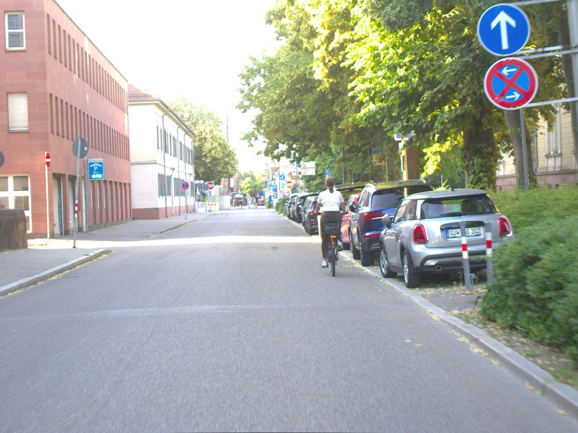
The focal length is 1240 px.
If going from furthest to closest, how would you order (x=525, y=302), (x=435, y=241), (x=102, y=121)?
(x=102, y=121) → (x=435, y=241) → (x=525, y=302)

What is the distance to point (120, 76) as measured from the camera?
70244 mm

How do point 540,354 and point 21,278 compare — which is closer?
point 540,354

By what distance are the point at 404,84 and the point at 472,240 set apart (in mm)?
18778

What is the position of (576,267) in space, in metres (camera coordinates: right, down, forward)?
(2.56, 0.45, 11.06)

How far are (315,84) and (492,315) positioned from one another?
35.6m

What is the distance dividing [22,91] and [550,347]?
122ft

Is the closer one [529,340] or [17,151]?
[529,340]

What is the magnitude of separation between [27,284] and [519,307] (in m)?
11.7

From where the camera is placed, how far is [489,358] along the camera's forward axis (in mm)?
11429

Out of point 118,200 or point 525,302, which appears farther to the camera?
point 118,200

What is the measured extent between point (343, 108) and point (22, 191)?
1377 cm

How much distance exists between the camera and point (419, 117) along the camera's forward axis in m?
36.0

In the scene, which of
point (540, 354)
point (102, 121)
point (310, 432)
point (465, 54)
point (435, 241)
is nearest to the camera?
point (310, 432)

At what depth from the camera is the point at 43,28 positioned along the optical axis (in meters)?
46.0

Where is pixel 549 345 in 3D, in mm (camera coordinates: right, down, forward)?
(2363, 1167, 11272)

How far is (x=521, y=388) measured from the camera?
32.0ft

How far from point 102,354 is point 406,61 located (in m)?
24.4

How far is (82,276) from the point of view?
26.0 metres

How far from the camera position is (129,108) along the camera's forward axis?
7495 centimetres

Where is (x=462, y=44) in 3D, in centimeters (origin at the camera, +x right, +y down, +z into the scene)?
(471, -463, 3357)

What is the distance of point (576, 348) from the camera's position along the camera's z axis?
10.5m

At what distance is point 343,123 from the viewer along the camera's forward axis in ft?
169
